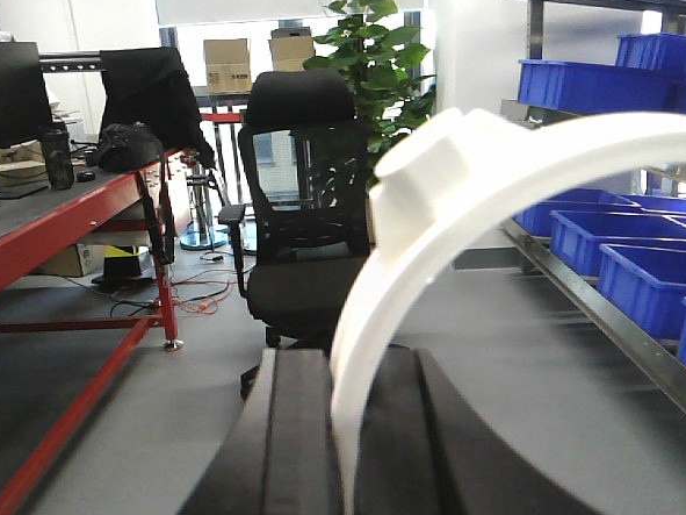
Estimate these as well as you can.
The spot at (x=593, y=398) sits 1.92 m from the camera.
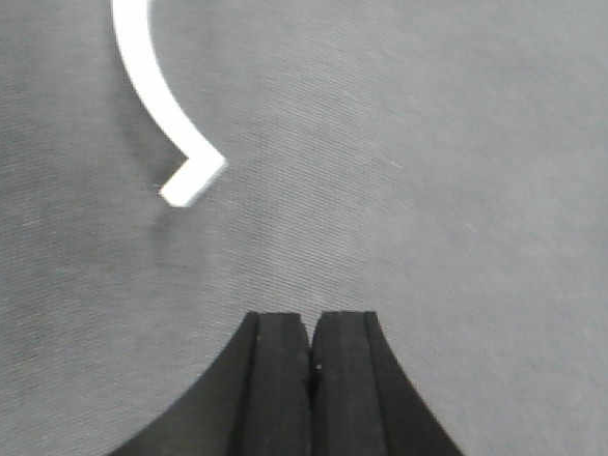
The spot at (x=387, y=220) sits 0.24 m from the camera.
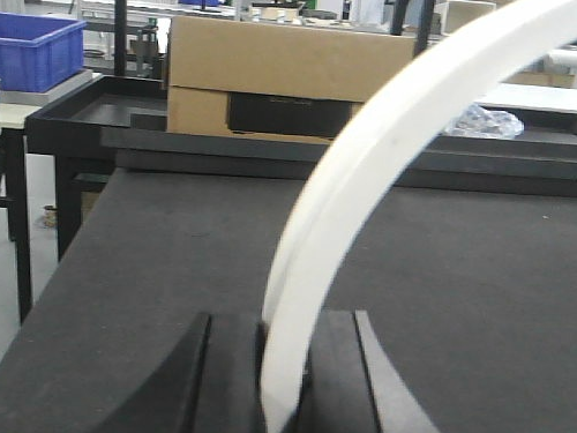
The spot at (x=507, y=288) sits 0.80 m from the camera.
